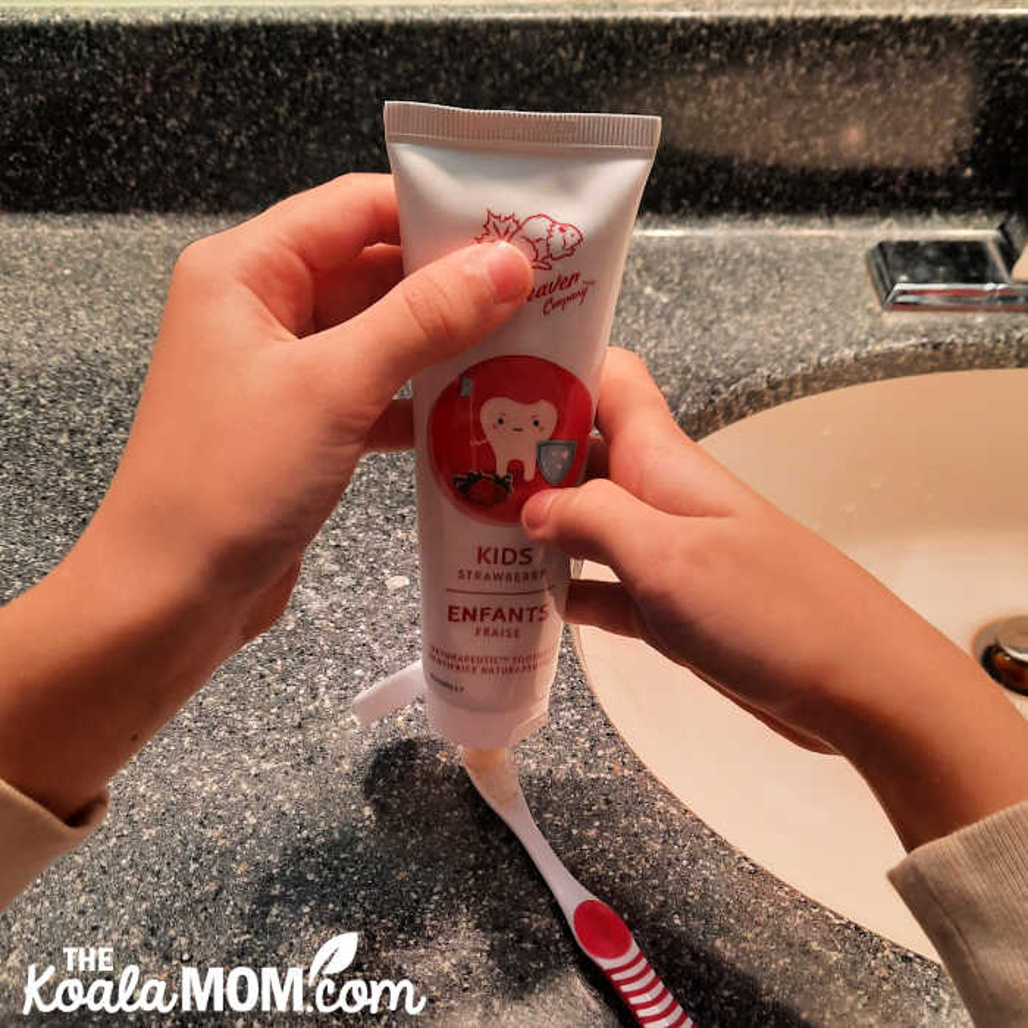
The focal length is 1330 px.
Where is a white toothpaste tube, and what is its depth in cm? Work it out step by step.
Location: (508, 385)
Opposite edges: (478, 746), (530, 116)
Span in pixels = sqrt((530 - 478)^2 + (746 - 116)^2) = 632 px
Real span: about 13.0 cm
Distance from the camera = focal length * real span / span in pixels = 1330 * 13.0 / 632 = 27.4 cm
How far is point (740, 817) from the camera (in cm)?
37.3
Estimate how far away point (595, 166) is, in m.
0.253
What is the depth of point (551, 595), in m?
0.300
